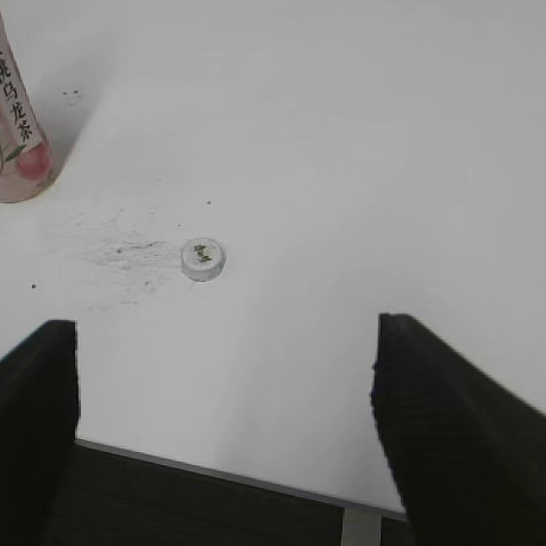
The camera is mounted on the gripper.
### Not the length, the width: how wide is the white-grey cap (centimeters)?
That'd be about 3.0 cm.

